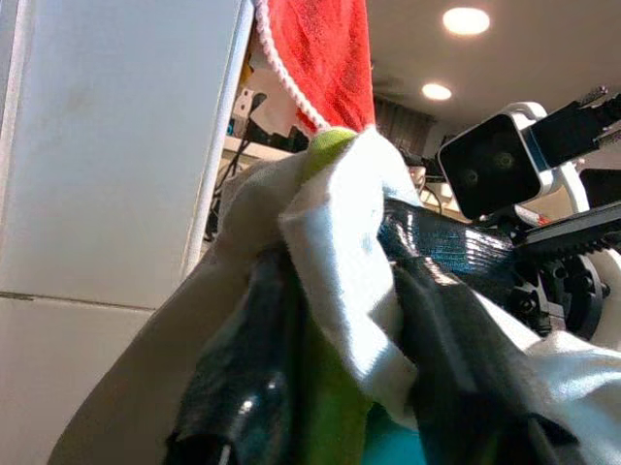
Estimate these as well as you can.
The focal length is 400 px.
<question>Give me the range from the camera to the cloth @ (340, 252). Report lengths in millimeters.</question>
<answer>64 mm</answer>
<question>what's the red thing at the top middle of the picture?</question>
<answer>it's a red fabric item with a white stitched edge, probably a towel or cloth.</answer>
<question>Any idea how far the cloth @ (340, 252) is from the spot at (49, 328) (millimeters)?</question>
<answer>336 mm</answer>
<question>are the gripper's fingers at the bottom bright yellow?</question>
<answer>no, the gripper's fingers are black.</answer>
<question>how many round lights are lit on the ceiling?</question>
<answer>two lights</answer>
